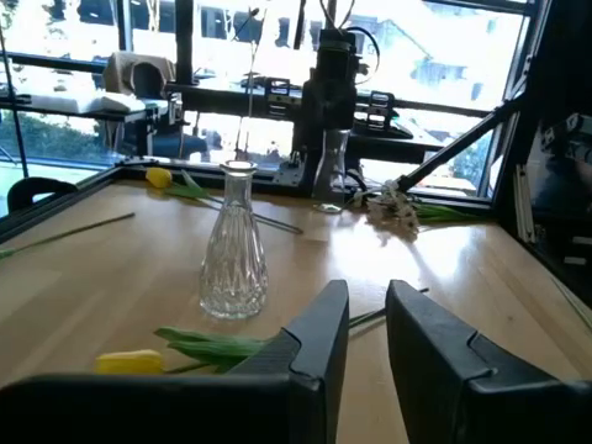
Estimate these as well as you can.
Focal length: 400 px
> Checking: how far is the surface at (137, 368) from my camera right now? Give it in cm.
28.4 cm.
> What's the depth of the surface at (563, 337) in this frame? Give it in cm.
40.0 cm.
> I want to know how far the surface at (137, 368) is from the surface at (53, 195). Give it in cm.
43.3 cm.
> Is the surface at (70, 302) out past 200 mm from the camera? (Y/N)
Y.
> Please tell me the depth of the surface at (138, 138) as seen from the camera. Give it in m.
2.195 m.
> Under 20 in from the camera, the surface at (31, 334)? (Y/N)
Y.
